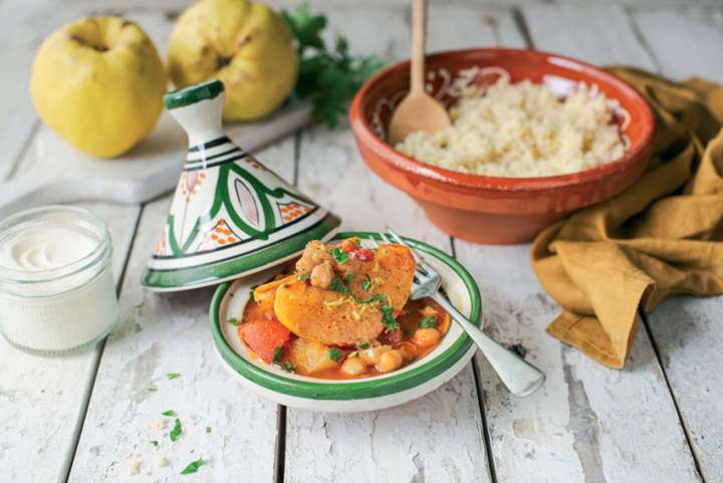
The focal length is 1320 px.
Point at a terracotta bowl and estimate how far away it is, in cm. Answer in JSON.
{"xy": [491, 193], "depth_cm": 95.1}
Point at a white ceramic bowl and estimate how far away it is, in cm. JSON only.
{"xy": [352, 389], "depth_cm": 80.6}
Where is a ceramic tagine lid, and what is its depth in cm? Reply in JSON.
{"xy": [226, 205], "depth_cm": 93.2}
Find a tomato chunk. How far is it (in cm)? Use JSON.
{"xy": [264, 336], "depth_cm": 84.6}
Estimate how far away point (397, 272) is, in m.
0.872
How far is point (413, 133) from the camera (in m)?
1.096
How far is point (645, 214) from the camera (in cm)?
103.2
